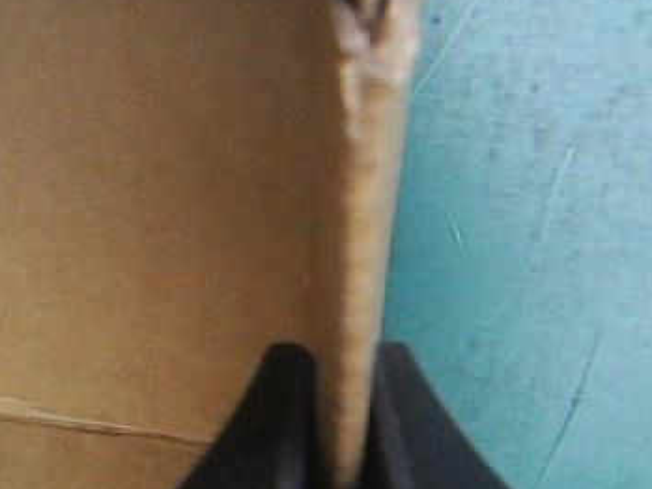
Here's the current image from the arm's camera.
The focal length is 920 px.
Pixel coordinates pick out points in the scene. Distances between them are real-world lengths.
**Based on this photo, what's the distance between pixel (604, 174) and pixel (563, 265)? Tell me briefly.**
roughly 26 mm

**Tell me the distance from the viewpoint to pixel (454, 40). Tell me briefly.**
Estimated at 237 mm.

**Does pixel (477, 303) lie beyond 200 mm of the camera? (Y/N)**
Y

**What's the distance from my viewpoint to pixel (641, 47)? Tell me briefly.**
234 mm or so.

